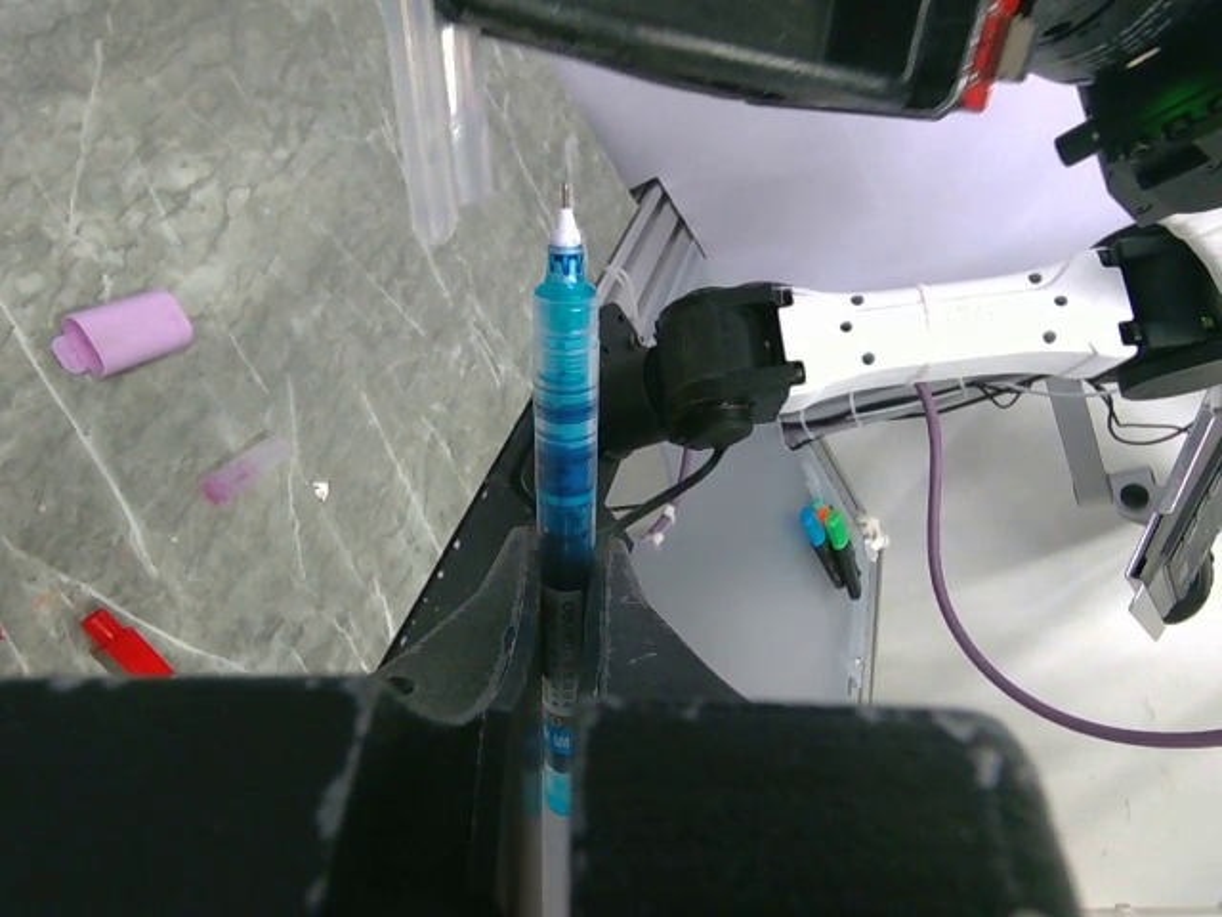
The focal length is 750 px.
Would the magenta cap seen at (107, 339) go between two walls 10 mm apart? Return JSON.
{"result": false}
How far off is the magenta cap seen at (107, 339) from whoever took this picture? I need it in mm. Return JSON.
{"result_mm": 270}
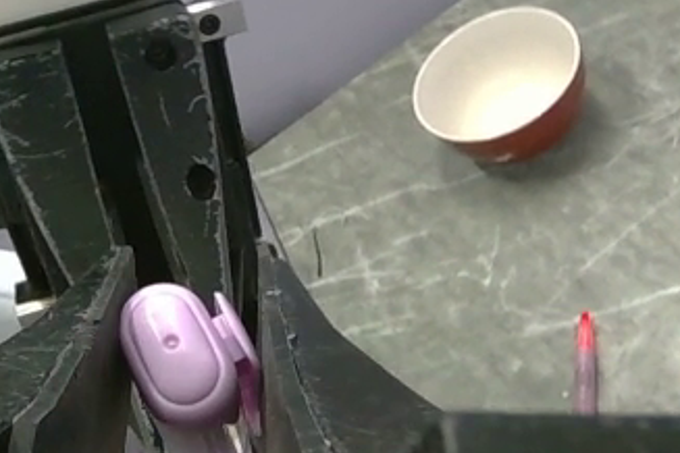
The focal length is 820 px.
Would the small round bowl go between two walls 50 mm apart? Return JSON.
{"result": false}
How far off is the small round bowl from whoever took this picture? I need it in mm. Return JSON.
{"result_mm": 593}
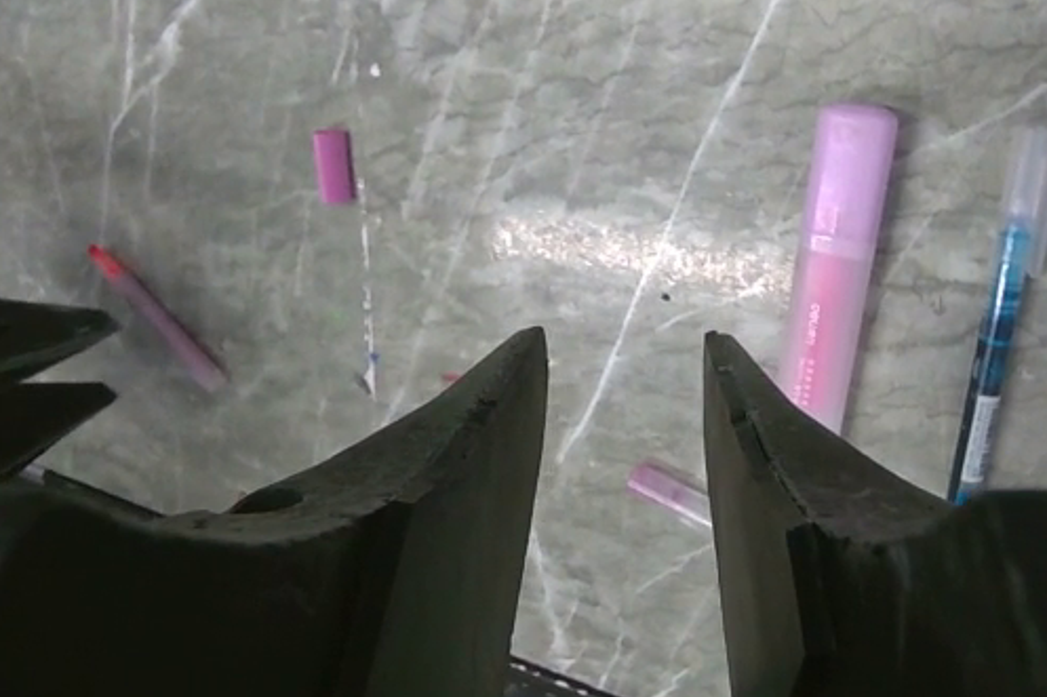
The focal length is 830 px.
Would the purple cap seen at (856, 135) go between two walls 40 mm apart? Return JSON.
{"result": true}
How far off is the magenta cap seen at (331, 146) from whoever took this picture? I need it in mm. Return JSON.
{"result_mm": 343}
